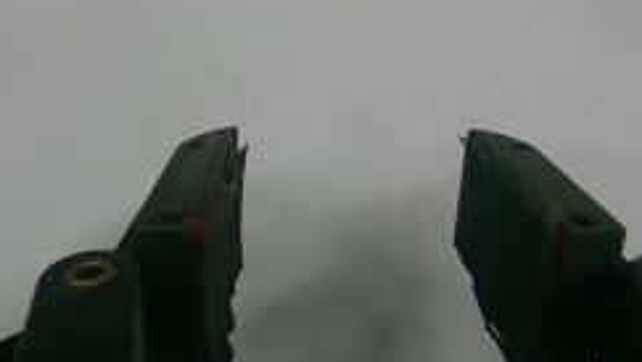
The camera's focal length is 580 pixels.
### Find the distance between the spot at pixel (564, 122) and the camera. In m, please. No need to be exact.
I'd say 0.15m.

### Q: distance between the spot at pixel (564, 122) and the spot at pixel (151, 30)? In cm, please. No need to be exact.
That's roughly 12cm.

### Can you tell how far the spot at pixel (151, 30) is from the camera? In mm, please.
Looks like 169mm.

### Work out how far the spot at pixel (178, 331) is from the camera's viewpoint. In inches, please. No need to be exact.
Its depth is about 3in.

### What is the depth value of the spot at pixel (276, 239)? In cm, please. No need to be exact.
It's 13cm away.

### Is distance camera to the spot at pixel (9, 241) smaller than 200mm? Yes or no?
Yes.

